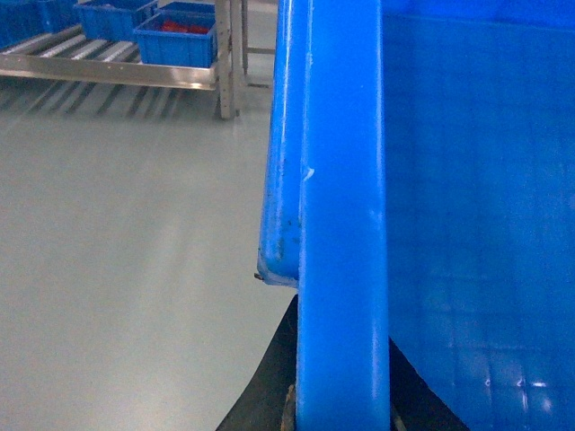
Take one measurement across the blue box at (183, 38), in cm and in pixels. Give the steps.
Actual size ≈ 35.5 cm
Edge pixels: (135, 34), (216, 41)
Size in the image = √((216 − 135)² + (41 − 34)²) = 81 px
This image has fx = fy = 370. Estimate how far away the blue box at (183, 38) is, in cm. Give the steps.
Depth = focal length × actual size ÷ size in the image = 370 × 35.5 ÷ 81 = 162.2 cm
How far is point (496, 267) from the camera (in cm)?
23.6
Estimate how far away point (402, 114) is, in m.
0.253
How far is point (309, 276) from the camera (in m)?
0.064
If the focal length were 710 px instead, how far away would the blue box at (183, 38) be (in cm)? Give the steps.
Depth = focal length × actual size ÷ size in the image = 710 × 35.5 ÷ 81 = 311.2 cm
